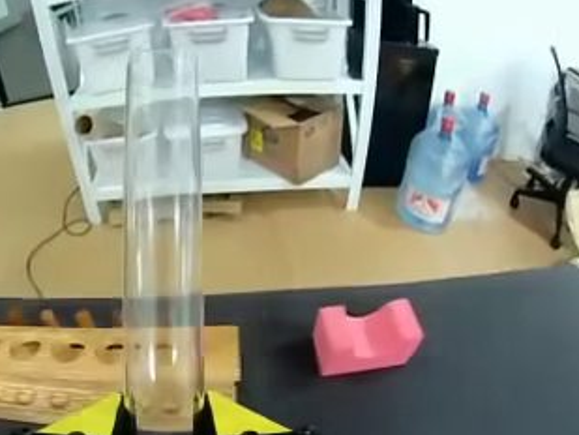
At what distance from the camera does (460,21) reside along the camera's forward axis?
1773mm

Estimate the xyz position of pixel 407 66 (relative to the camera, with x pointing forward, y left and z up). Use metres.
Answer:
(1.561, -0.534, 0.633)

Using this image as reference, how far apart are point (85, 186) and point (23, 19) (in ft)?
6.943

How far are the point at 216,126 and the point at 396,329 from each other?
1288mm

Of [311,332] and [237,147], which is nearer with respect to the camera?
[311,332]

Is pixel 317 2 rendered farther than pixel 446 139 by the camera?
Yes

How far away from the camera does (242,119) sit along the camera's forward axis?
1513mm

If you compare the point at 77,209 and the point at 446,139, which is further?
the point at 77,209

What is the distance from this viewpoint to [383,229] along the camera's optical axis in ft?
5.518

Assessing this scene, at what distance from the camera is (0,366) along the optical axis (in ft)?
0.594

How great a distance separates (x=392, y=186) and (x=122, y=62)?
1.340m

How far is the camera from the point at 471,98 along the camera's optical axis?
2.060m

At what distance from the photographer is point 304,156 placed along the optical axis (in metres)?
1.527

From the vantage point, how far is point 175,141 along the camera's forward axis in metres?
0.112

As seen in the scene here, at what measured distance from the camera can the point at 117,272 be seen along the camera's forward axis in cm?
138.4

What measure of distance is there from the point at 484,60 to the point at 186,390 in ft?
7.718

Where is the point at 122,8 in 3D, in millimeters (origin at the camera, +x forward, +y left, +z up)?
(1453, 657, 940)

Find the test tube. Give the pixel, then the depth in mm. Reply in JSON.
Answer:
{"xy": [162, 248], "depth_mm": 105}
